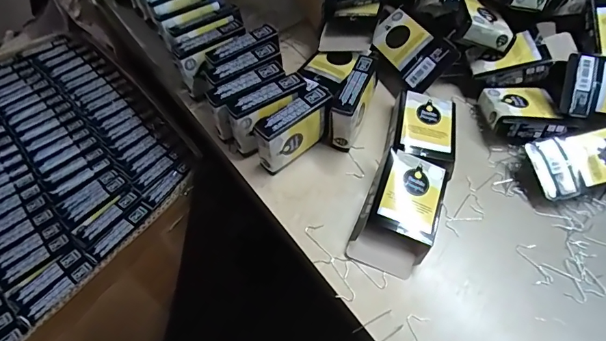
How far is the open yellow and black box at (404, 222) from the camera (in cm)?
34.7
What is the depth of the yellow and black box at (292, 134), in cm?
37.3
